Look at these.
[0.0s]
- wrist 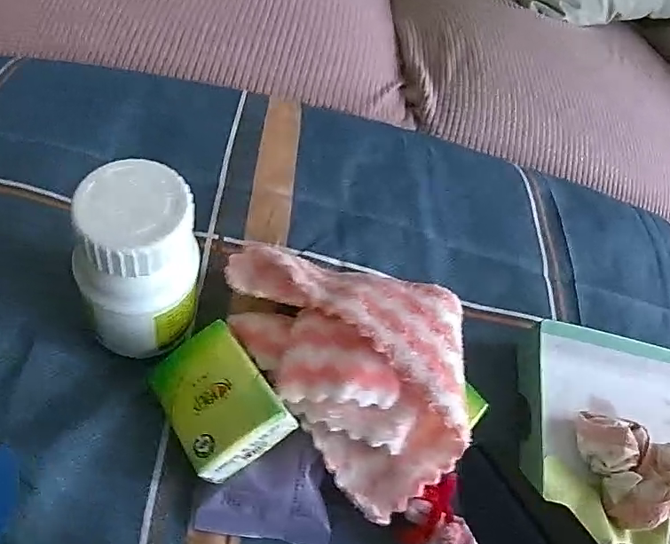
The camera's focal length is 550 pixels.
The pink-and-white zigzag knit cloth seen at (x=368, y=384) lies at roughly 0.244 m from the camera.
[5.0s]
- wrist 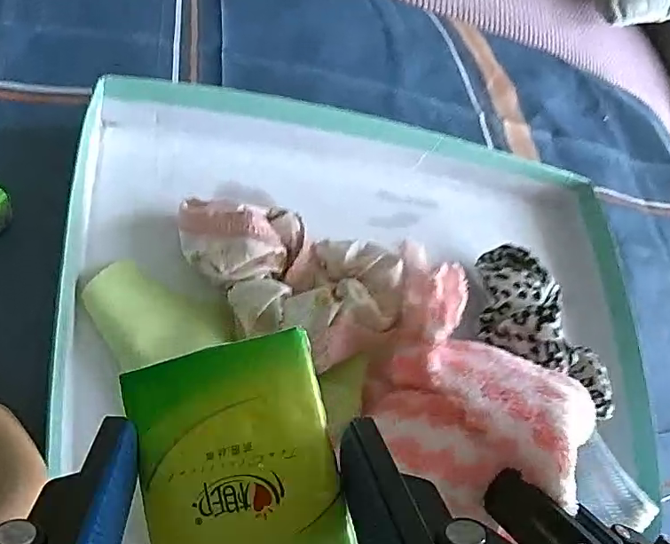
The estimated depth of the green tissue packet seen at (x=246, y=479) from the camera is 0.110 m.
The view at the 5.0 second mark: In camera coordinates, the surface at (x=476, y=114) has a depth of 0.349 m.
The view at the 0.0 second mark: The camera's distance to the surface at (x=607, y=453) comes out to 0.281 m.
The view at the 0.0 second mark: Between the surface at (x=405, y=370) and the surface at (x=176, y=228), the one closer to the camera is the surface at (x=176, y=228).
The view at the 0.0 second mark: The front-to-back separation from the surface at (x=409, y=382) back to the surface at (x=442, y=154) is 0.173 m.
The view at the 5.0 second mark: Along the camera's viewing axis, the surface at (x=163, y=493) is 0.110 m out.
